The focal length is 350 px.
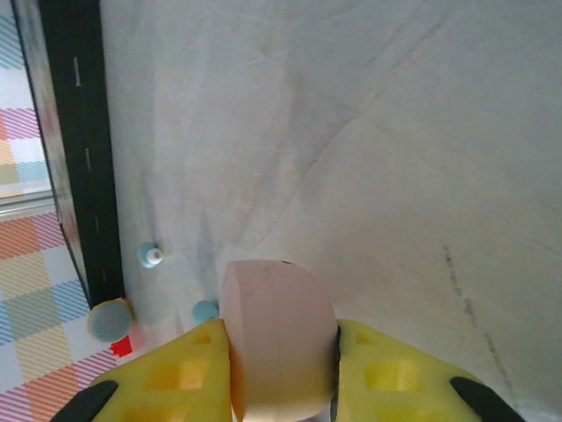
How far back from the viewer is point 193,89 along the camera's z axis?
0.171m

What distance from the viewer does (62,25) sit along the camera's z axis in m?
0.253

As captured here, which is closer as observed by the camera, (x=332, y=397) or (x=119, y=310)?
(x=332, y=397)

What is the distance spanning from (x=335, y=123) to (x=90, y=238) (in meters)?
0.351

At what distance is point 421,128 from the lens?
8.3 cm

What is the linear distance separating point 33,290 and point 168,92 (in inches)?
30.24

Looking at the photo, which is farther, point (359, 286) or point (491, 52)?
point (359, 286)

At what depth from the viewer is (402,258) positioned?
9.6cm

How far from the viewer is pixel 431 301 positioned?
0.091m

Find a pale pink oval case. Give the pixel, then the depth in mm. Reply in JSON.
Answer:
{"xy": [277, 344], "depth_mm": 79}

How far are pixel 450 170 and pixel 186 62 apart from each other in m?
0.141

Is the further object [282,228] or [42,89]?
[42,89]

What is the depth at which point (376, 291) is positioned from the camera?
10.6cm

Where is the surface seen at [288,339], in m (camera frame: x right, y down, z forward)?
(0.003, 0.030, 0.080)

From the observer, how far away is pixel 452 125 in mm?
77

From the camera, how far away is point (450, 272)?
85mm

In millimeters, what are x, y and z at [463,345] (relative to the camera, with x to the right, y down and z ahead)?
(47, 34, 87)

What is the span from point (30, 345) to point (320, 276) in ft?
2.736
